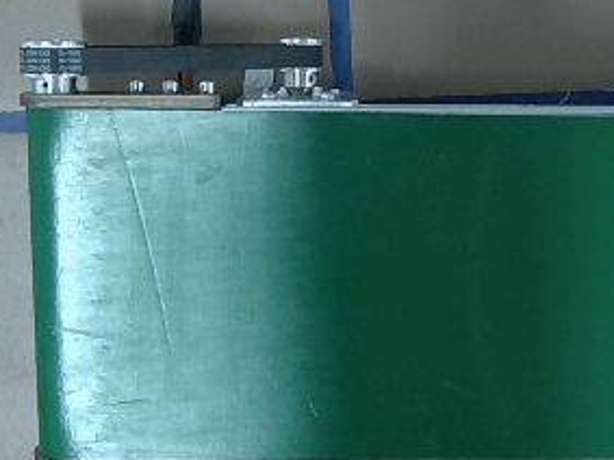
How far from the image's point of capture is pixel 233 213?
1.355ft

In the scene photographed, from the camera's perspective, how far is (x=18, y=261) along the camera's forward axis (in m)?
0.494

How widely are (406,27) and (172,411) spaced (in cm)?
20.3

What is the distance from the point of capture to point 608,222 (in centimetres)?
41.3

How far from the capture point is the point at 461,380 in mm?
427

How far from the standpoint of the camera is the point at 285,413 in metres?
0.430

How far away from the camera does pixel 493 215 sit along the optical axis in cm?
41.3

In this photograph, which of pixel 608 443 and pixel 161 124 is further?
pixel 608 443

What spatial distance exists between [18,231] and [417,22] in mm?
216

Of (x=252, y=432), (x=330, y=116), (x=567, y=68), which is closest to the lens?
(x=330, y=116)

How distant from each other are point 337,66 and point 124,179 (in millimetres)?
122

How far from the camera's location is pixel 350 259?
417mm

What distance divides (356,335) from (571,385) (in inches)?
3.68

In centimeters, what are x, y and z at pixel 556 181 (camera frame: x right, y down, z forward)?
(10.2, -2.0, 41.0)

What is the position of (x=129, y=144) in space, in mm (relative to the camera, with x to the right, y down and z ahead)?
(-72, -35, 407)

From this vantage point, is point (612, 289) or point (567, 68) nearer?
point (612, 289)

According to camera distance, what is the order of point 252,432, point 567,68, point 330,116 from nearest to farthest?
1. point 330,116
2. point 252,432
3. point 567,68

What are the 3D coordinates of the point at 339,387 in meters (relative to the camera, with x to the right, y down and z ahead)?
(0.014, 0.066, 0.428)

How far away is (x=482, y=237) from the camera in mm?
415

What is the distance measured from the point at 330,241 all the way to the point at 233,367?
0.220 feet

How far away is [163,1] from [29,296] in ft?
0.518

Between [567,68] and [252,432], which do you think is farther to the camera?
[567,68]

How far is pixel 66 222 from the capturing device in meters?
0.414
